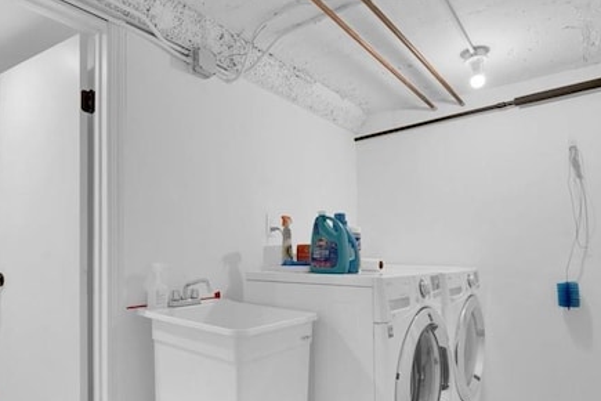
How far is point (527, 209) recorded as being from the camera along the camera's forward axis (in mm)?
2569

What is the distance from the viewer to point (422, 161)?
117 inches

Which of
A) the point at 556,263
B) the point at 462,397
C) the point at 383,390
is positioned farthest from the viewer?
the point at 556,263

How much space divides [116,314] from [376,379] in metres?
1.06

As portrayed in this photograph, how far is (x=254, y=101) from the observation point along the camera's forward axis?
7.55 ft

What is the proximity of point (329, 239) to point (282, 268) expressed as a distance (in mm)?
344

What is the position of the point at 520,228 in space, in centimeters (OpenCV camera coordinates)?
(139, 20, 257)

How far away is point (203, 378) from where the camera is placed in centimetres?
131

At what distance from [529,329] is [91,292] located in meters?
2.54

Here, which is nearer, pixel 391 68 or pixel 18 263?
pixel 18 263

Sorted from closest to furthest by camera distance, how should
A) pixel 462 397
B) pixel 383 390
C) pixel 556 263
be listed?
pixel 383 390 < pixel 462 397 < pixel 556 263

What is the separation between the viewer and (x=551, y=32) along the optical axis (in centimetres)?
221

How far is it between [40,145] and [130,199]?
0.53m

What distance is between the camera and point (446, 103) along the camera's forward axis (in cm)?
295

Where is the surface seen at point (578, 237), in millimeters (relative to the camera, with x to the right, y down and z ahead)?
(1636, 231, 2409)

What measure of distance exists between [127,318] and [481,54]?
234 centimetres

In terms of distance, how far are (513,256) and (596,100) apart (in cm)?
101

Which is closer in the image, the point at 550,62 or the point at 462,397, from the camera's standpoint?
the point at 462,397

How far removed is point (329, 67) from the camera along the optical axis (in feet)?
8.37

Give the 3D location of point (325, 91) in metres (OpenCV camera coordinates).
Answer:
(0.16, -0.75, 2.82)

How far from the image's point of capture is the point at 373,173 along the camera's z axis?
319cm

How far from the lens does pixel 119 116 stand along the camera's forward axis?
158 cm

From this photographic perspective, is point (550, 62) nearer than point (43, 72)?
No
